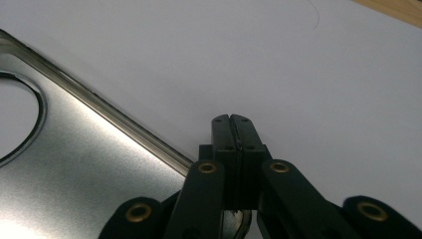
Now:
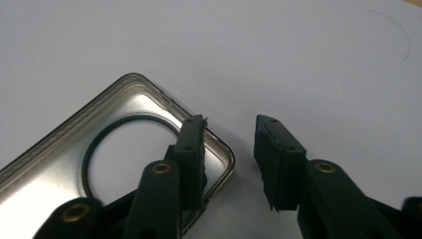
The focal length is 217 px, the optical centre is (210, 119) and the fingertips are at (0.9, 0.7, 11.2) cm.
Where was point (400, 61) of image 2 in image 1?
[312, 28]
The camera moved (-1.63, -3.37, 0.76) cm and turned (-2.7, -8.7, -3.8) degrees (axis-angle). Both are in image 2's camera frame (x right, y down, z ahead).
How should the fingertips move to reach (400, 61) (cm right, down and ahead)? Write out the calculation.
Same point in image 1: (312, 28)
Lens distortion: small
With the camera's turn undone = (312, 28) rotated by (2.7, 8.7, 3.8) degrees = (366, 15)
Shift in y = 15 − 61 = -46 px
Pixels from centre = 15 − 119 = -104 px
Depth = (focal length × move down − pixels from centre × move ahead) / shift = (217 × (-3.37) − (-104) × 0.76) / (-46) = (-731.29 − (-79.04)) / (-46) = -652.25 / (-46) = 14.2 cm
Right of the camera ≈ 12.6 cm
Down from the camera ≈ -3.8 cm
From the fingertips = (right, down, depth) − fingertips = (12.6, -3.8, 14.2) − (0.9, 0.7, 11.2) = (11.7, -4.5, 3.0) cm
If I closed now, would that point be between the fingertips? no
